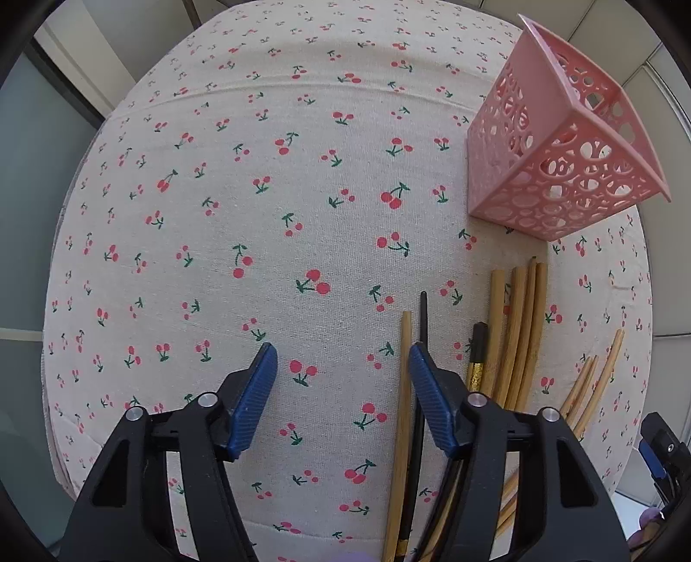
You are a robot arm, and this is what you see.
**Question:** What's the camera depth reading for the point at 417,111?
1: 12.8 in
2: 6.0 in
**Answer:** 2

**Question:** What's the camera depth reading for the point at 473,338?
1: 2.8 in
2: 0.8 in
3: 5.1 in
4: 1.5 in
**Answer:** 3

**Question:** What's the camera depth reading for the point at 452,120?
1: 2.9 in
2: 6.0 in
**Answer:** 2

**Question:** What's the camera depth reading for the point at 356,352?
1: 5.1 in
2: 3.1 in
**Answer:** 1

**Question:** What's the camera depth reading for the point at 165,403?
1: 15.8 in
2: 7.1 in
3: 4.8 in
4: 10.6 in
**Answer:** 3

